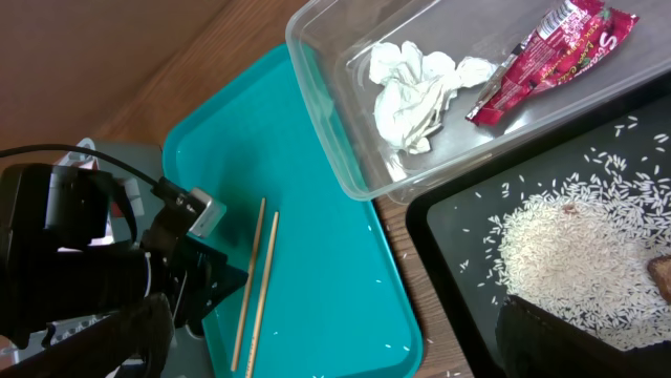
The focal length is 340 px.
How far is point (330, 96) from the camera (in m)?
0.383
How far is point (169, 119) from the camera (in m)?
0.557
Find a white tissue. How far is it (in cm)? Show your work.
Position in the image: (423, 79)
Opposite edges: (411, 152), (435, 53)
Apparent size = sqrt((435 - 411)^2 + (152 - 53)^2) = 102 px
Actual size: about 10.0 cm
Distance = focal length * actual size / apparent size = 340 * 10.0 / 102 = 33.3 cm
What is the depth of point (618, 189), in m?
0.270
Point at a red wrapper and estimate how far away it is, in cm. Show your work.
Position in the image: (583, 27)
Opposite edges: (527, 37), (564, 82)
Apparent size = sqrt((564 - 527)^2 + (82 - 37)^2) = 58 px
Actual size: about 4.8 cm
Distance = focal length * actual size / apparent size = 340 * 4.8 / 58 = 28.1 cm
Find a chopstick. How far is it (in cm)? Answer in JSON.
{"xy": [259, 222], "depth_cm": 44.6}
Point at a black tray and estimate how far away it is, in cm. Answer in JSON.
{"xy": [546, 158], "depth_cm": 29.5}
